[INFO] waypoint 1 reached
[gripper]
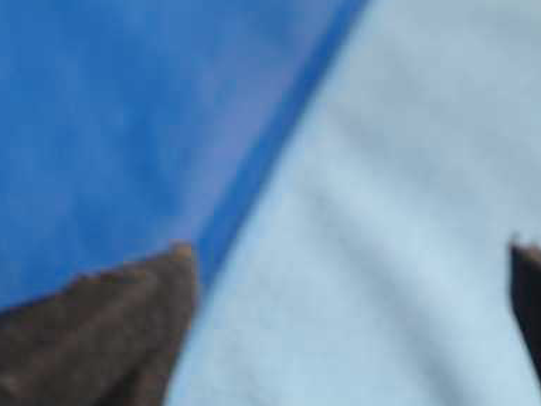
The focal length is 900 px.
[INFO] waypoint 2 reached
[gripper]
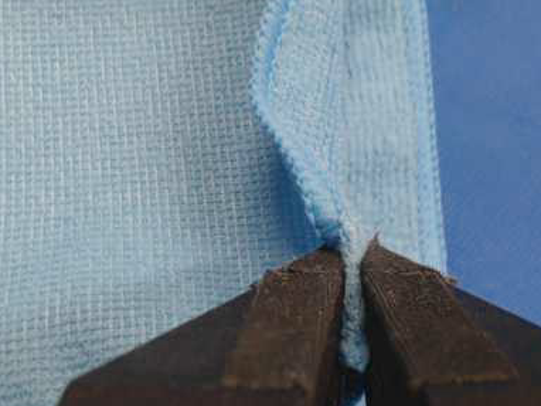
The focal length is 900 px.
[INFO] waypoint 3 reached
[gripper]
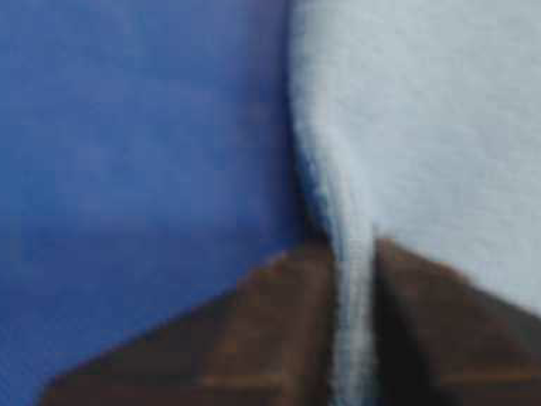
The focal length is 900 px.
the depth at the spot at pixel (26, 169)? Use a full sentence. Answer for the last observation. The estimated depth of the spot at pixel (26, 169) from the camera is 0.154 m.
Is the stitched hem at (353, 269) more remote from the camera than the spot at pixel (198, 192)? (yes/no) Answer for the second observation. No.
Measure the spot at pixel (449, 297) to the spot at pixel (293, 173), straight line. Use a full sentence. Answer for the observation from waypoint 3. Taking depth into account, the spot at pixel (449, 297) and the spot at pixel (293, 173) are 0.053 m apart.
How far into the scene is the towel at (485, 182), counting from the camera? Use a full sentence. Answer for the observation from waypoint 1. The depth of the towel at (485, 182) is 0.288 m.
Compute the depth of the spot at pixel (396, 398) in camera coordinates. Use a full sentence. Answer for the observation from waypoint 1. Relative to the camera, the spot at pixel (396, 398) sits at a depth of 0.247 m.
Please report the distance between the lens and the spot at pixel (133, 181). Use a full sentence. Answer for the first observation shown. The depth of the spot at pixel (133, 181) is 0.280 m.
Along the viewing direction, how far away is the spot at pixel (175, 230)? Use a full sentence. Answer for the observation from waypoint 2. The spot at pixel (175, 230) is at a depth of 0.188 m.
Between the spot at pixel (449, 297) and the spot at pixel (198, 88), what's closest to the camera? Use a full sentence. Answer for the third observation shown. From the camera's viewpoint, the closer of the spot at pixel (449, 297) and the spot at pixel (198, 88) is the spot at pixel (449, 297).
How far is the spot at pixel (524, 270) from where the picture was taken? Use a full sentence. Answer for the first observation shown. In camera coordinates, the spot at pixel (524, 270) has a depth of 0.143 m.
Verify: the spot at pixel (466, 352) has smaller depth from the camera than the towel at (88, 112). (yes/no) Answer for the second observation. Yes.
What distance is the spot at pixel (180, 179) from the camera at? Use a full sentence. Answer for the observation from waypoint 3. The spot at pixel (180, 179) has a depth from the camera of 0.154 m.
